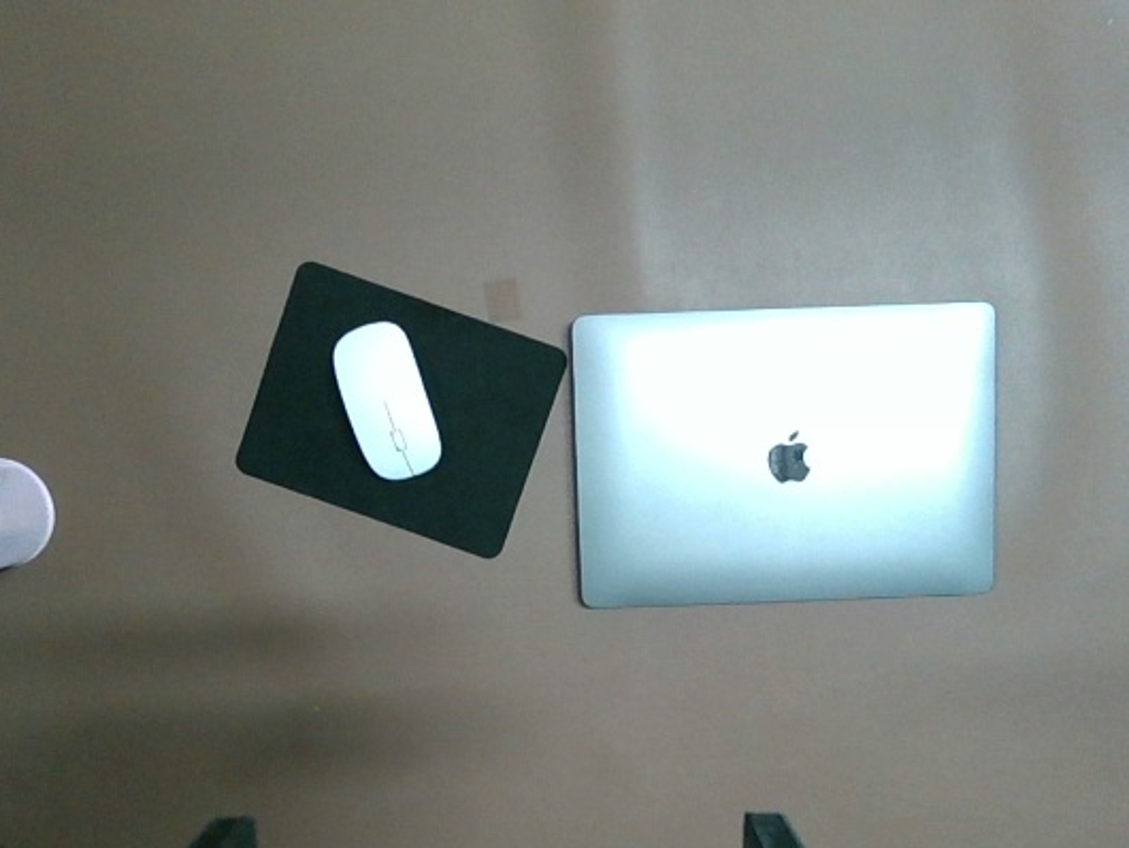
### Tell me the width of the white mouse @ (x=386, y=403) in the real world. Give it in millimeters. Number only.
57

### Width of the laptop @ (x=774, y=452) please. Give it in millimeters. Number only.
211

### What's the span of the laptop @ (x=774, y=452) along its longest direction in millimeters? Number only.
300

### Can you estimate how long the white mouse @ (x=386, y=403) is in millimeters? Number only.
111

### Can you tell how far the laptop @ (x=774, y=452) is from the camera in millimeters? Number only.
595

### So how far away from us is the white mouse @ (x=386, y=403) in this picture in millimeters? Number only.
583

